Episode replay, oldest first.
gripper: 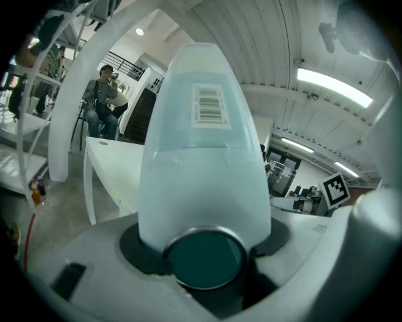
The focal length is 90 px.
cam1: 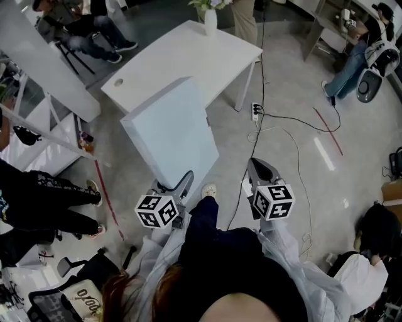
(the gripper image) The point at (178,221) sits 7.0 cm from the camera.
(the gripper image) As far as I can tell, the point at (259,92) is 176.4 cm from the camera.
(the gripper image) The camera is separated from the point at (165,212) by 7.1 cm.
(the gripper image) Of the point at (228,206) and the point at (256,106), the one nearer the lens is the point at (228,206).
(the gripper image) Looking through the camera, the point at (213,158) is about 8.5 cm away.
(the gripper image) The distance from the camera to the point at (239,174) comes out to 8.2 cm.
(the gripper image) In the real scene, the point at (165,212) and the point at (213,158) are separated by 6.3 cm, point to point.
